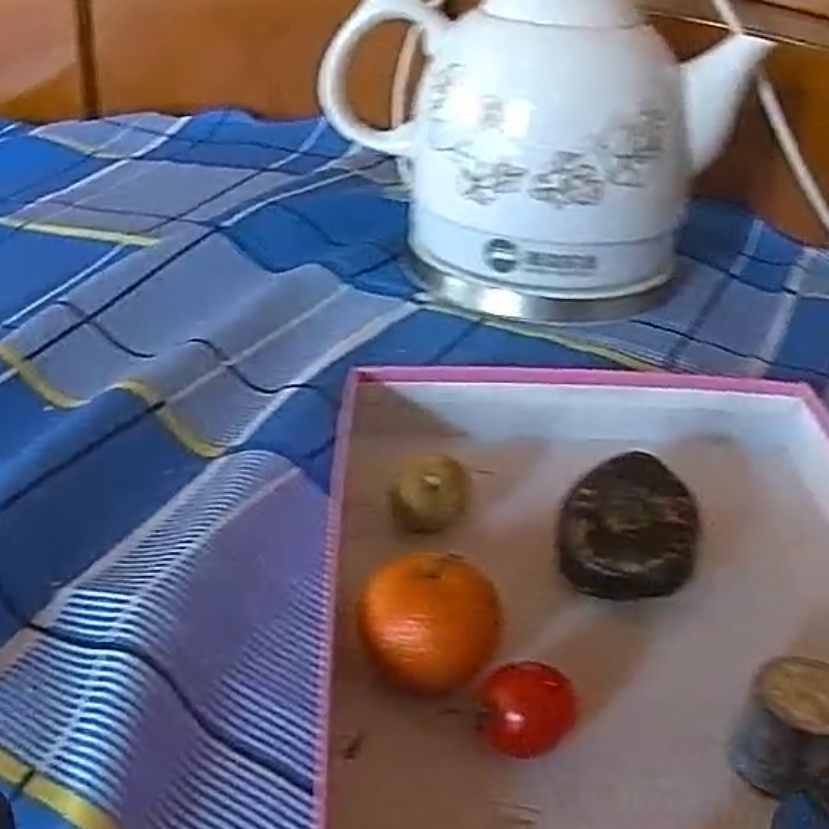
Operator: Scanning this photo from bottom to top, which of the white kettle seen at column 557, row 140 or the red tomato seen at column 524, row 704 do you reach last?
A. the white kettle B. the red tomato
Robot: A. the white kettle
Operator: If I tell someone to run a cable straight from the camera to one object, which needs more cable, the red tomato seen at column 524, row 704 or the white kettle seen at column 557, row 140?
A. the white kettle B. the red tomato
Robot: A. the white kettle
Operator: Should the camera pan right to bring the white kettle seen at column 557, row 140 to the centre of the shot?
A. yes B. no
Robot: A. yes
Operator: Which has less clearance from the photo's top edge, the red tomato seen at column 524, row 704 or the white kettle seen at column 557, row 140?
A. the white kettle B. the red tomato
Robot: A. the white kettle
